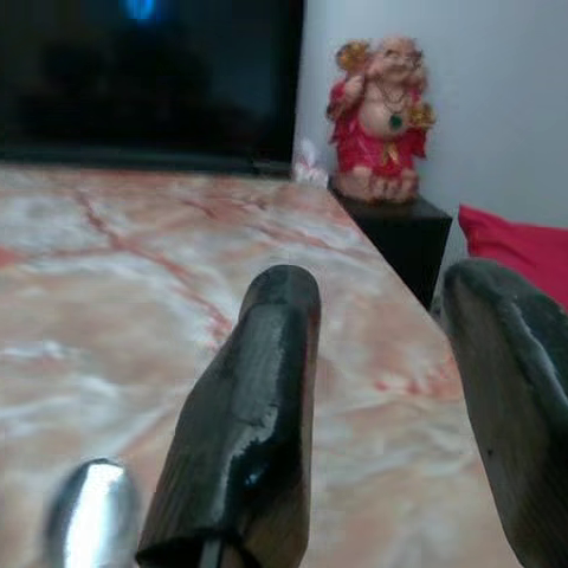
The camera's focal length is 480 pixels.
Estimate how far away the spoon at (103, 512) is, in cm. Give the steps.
Physical span ≈ 3.6 cm
Endpoints: (50, 512), (137, 512)
Apparent span = 137 − 50 = 87 px
Depth = focal length × physical span ÷ apparent span = 480 × 3.6 ÷ 87 = 19.9 cm
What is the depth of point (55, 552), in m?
0.20
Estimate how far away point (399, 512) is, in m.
0.24
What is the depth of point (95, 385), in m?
0.31
